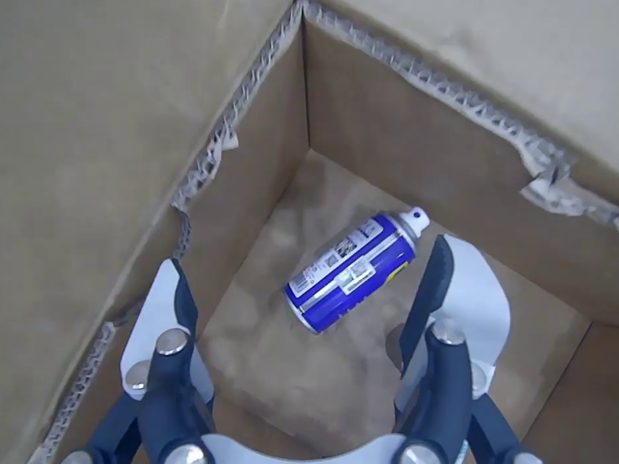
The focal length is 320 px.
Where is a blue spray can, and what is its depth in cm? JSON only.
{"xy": [376, 251], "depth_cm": 22.3}
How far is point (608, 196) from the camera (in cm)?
12.1
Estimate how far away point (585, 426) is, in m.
0.232
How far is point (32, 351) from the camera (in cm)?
10.3
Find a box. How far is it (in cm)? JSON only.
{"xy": [125, 87], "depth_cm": 8.9}
